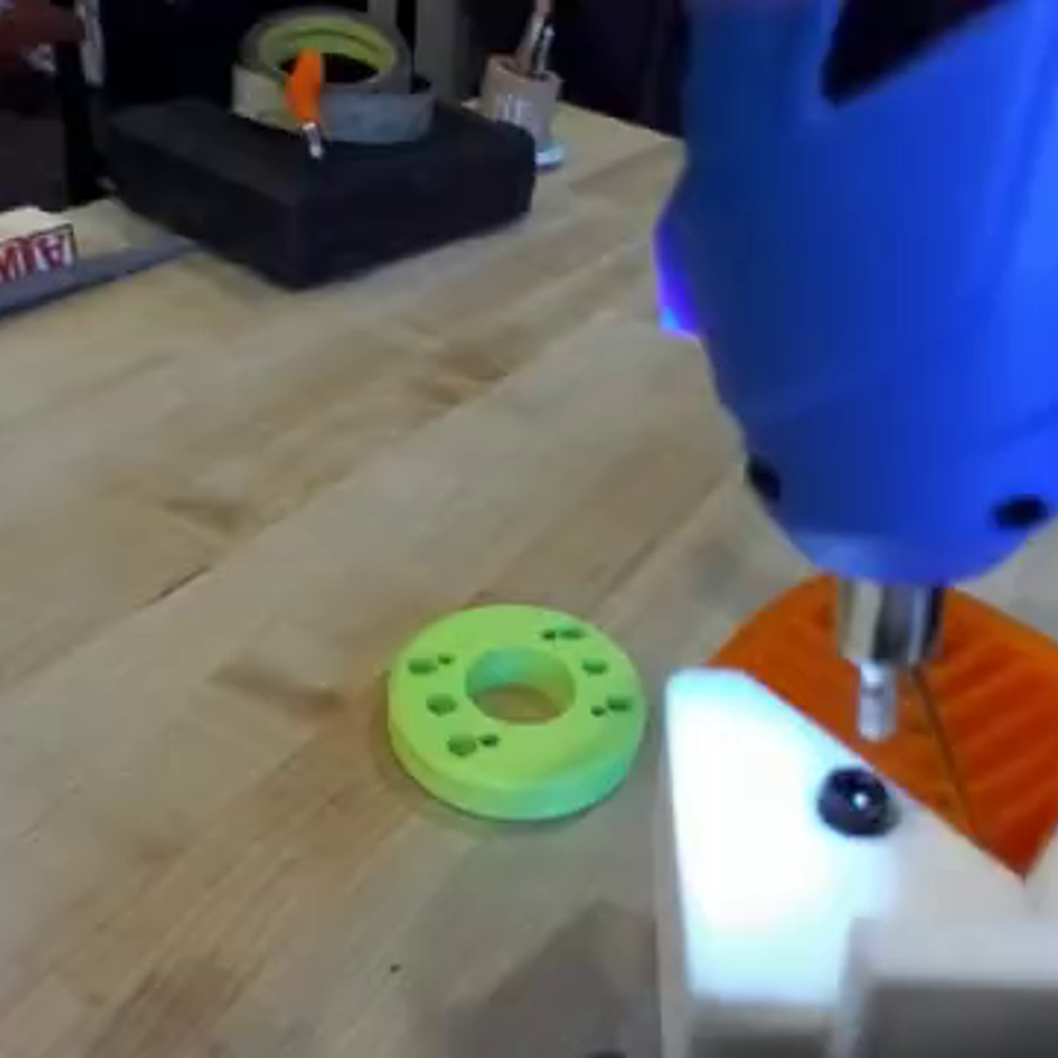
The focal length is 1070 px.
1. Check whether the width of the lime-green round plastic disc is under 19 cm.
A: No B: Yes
B
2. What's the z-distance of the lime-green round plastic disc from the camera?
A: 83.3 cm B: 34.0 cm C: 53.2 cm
B
